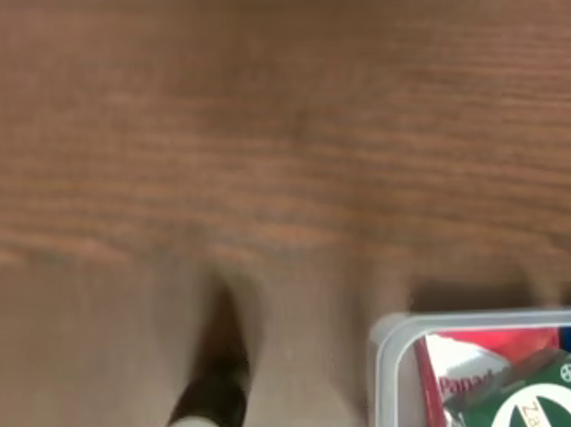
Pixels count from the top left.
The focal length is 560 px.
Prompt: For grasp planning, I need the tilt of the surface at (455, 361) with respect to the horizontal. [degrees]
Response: 6°

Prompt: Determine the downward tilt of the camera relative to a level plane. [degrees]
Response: 86°

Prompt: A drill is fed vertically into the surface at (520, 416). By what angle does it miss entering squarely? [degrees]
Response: 7°

